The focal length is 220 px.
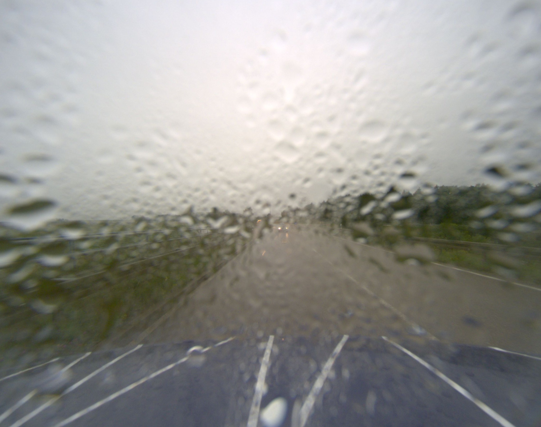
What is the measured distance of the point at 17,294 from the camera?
5278mm

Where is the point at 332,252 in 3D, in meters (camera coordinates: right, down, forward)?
(3.37, 2.13, 11.88)

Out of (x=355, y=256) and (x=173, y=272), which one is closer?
(x=173, y=272)

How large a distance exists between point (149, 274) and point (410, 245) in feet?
37.3

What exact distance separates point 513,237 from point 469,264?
8667 cm

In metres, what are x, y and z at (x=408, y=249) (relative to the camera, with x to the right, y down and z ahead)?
(6.98, 1.83, 10.99)

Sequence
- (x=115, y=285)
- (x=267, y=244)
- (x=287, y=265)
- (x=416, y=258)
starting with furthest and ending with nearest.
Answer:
(x=267, y=244) > (x=416, y=258) > (x=287, y=265) > (x=115, y=285)

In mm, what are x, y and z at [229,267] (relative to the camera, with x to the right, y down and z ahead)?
(-1613, 2112, 8455)

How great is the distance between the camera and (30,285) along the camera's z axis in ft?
19.3

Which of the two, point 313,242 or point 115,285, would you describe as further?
point 313,242

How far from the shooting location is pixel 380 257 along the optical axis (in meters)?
9.82

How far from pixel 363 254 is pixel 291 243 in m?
7.23

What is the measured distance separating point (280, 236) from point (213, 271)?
18837 mm

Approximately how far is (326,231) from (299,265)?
28.5 metres

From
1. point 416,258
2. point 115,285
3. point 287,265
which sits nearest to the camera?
point 115,285

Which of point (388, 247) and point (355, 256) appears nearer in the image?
point (355, 256)

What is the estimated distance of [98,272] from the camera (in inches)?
309

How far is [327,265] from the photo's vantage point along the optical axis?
8.43m

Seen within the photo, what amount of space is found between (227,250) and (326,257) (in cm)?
546

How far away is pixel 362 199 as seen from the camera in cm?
3078

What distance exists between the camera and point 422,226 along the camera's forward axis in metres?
79.1

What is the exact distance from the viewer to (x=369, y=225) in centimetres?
2943

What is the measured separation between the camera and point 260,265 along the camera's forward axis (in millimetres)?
8546
